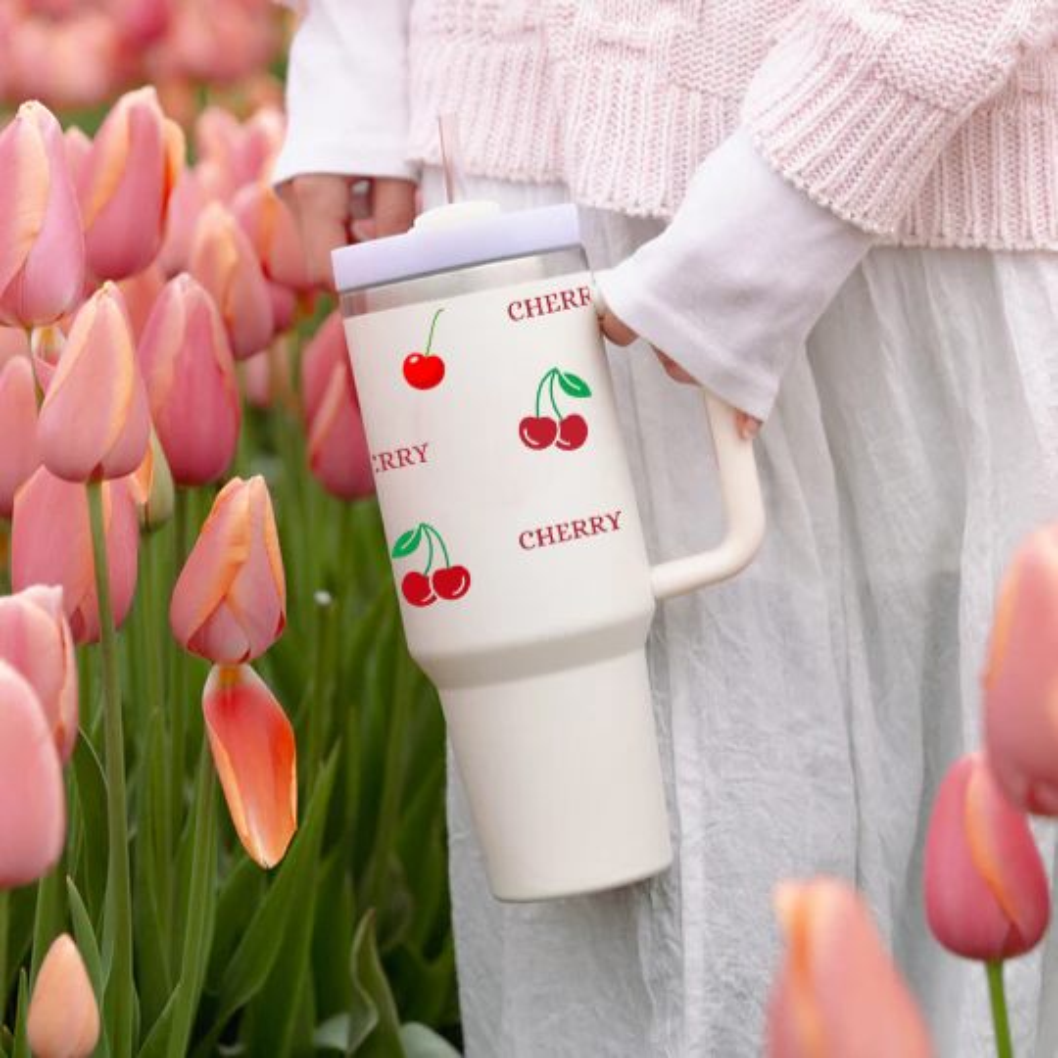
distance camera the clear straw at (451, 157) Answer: roughly 106.9 cm
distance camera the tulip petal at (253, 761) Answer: roughly 93.8 cm
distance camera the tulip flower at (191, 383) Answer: roughly 107.6 cm
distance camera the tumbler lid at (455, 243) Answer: roughly 100.3 cm
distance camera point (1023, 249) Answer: roughly 106.0 cm
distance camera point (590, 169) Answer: roughly 108.7 cm
